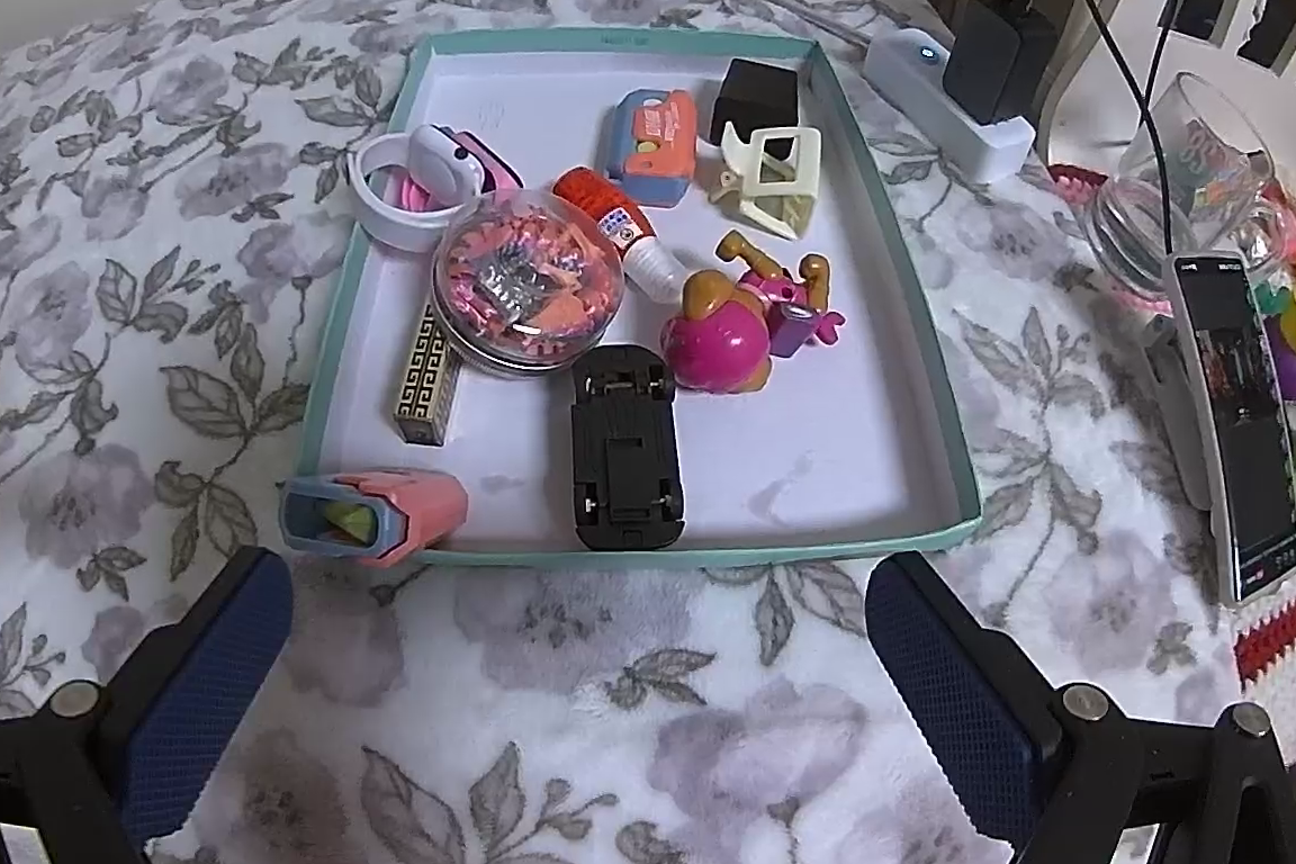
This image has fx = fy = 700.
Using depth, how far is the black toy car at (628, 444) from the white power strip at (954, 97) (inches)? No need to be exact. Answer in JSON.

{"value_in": 11}

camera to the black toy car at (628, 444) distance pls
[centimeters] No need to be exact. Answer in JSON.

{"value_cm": 22}

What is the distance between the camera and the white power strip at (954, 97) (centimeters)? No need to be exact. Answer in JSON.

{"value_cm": 33}

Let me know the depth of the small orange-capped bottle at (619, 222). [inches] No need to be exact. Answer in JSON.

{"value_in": 11}

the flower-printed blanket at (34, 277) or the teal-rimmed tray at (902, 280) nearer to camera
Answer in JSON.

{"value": "teal-rimmed tray"}

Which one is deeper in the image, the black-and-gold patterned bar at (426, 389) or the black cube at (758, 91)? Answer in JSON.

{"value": "black cube"}

